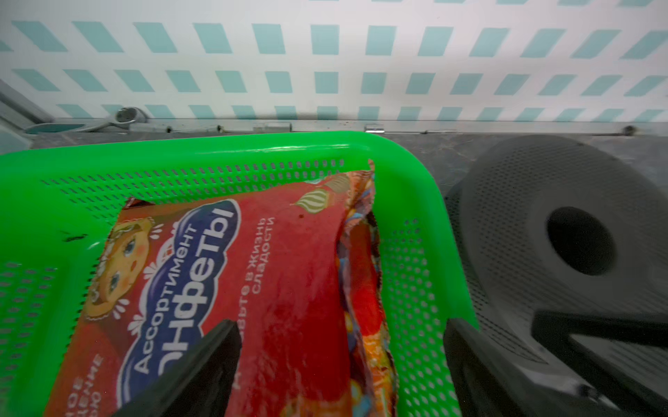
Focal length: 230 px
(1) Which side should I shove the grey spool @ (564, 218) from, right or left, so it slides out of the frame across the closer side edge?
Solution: Left
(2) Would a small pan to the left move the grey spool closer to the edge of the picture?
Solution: Yes
